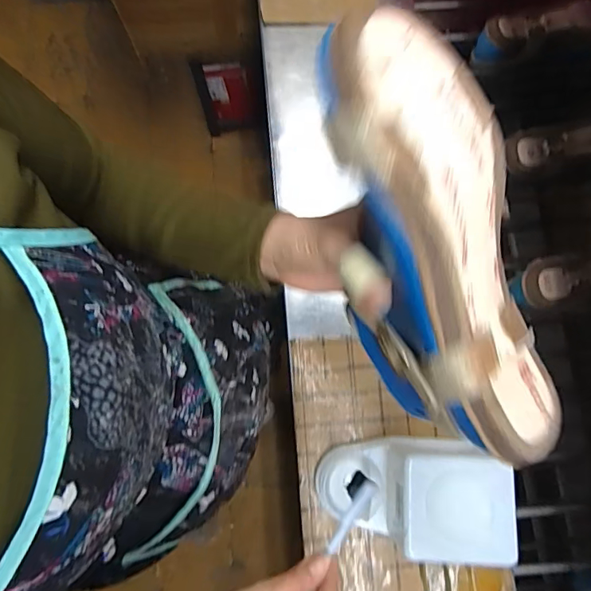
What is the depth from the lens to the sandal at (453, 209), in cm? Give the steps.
Edges: (395, 6), (491, 456)
Physical size parallel to the image plane ~ 24.8 cm
Apparent size = sqrt((491 - 395)**2 + (456 - 6)**2) = 460 px
Focal length ~ 460 px
Depth = focal length * physical size / apparent size = 460 * 24.8 / 460 = 24.8 cm
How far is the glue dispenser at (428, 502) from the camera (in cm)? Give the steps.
Edges: (314, 493), (515, 504)
Physical size parallel to the image plane ~ 21.3 cm
Apparent size = sqrt((515 - 314)**2 + (504 - 493)**2) = 201 px
Depth = focal length * physical size / apparent size = 460 * 21.3 / 201 = 48.7 cm
